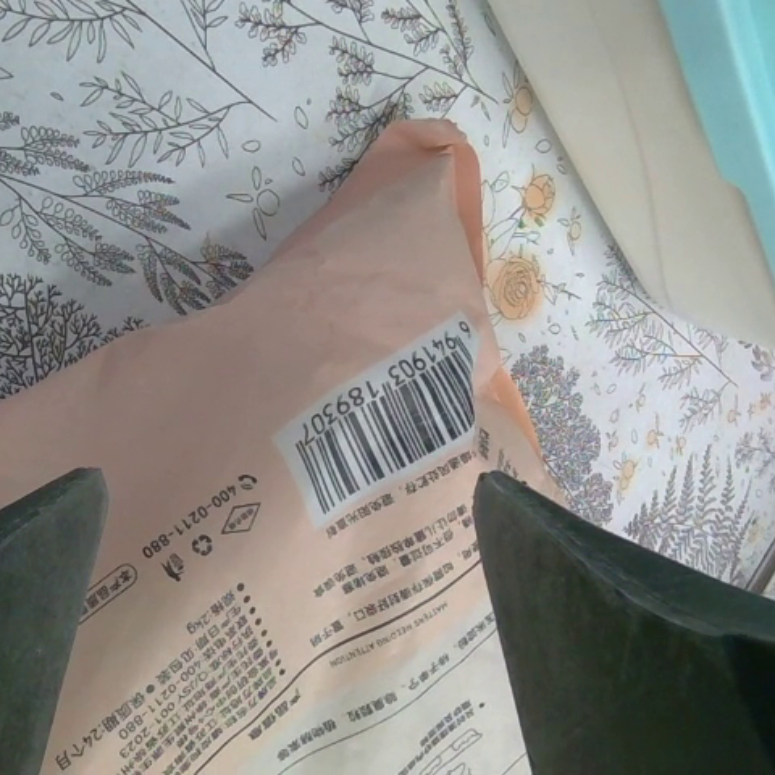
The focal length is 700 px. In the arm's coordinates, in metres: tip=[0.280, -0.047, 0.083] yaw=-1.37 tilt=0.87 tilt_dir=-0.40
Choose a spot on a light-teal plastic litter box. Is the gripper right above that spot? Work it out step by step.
Light-teal plastic litter box: at (766, 121)
Going straight down, the gripper lands at: (236, 455)
Offset right in the image: about 0.145 m
Offset up in the image: about 0.087 m
Image right, in the arm's axes = (cos(yaw), sin(yaw)) = (cos(-1.37), sin(-1.37)) = (0.199, -0.980)
Image up, in the arm's axes = (-sin(yaw), cos(yaw)) = (0.980, 0.199)
Move = offset right * image right + offset up * image up = 0.145 * (0.199, -0.980) + 0.087 * (0.980, 0.199) = (0.114, -0.125) m
Goal = tip + move = (0.280, -0.047) + (0.114, -0.125) = (0.394, -0.172) m
Distance to move = sqrt(0.114^2 + (-0.125)^2) = 0.169 m
Lined up (within 0.02 m)? 0.169 >= 0.02, so no
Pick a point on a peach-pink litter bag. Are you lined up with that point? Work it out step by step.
Peach-pink litter bag: at (289, 423)
Going straight down, the gripper lands at: (236, 455)
Offset right in the image: about 0.015 m
Offset up in the image: about 0.006 m
Image right, in the arm's axes = (cos(yaw), sin(yaw)) = (cos(-1.37), sin(-1.37)) = (0.199, -0.980)
Image up, in the arm's axes = (-sin(yaw), cos(yaw)) = (0.980, 0.199)
Move = offset right * image right + offset up * image up = 0.015 * (0.199, -0.980) + 0.006 * (0.980, 0.199) = (0.009, -0.014) m
Goal = tip + move = (0.280, -0.047) + (0.009, -0.014) = (0.289, -0.061) m
Distance to move = sqrt(0.009^2 + (-0.014)^2) = 0.017 m
Lined up (within 0.02 m)? 0.017 < 0.02, so yes
